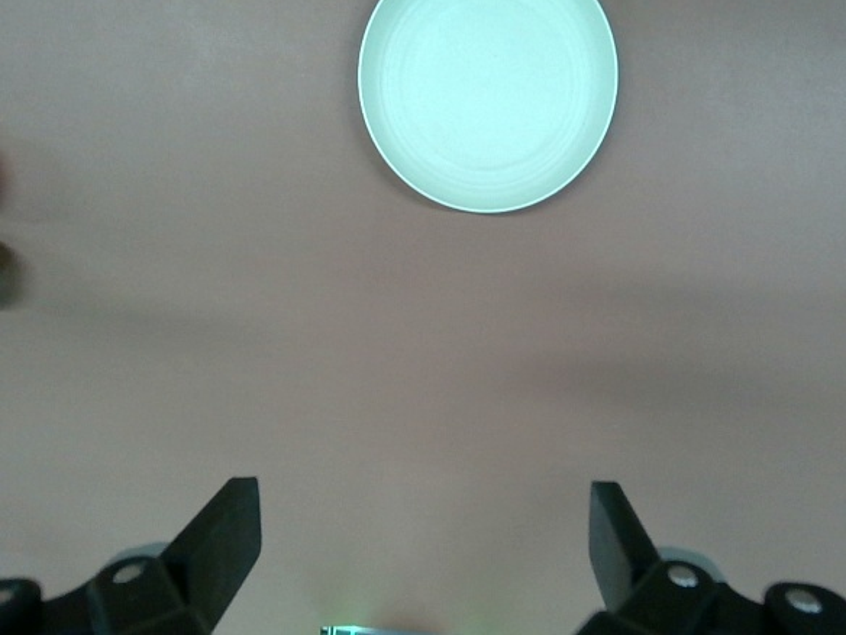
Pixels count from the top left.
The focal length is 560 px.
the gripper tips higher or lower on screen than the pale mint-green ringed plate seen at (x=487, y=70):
lower
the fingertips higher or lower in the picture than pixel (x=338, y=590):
higher
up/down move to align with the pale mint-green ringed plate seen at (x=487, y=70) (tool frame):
up 0.21 m
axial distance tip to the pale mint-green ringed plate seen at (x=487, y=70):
0.36 m
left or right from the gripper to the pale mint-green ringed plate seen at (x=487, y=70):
right
